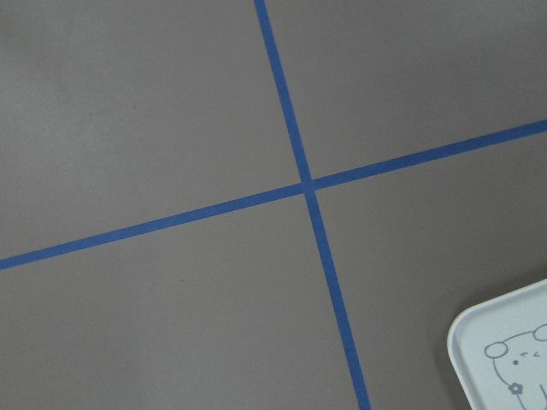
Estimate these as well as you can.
Q: Estimate how far from the lens the spot at (508, 139) is.
A) 10.7 centimetres B) 33.8 centimetres C) 6.0 centimetres D) 19.0 centimetres
A: B)
Q: Distance from the spot at (508, 139) to the spot at (347, 133)?
A) 24.1 centimetres B) 13.6 centimetres
A: B)
Q: distance from camera to the spot at (347, 133)?
A) 57.8 centimetres B) 35.0 centimetres
A: B)
Q: In three-dimensional space, how far apart are the spot at (455, 278) and the spot at (342, 380)?
A) 25.6 centimetres B) 12.9 centimetres
A: B)
Q: Need depth of the spot at (455, 278) from the camera.
A) 111.9 centimetres B) 33.4 centimetres C) 61.2 centimetres
A: B)
Q: How far away does the spot at (350, 228) sit from the point where this was shot?
A) 17.1 centimetres B) 139.0 centimetres C) 69.2 centimetres D) 34.5 centimetres
A: D)
Q: The spot at (326, 267) is how far from the camera?
A) 34.4 centimetres B) 17.2 centimetres
A: A)
Q: Please tell me the depth of the spot at (342, 380) as seen from the camera.
A) 33.6 centimetres B) 59.8 centimetres
A: A)
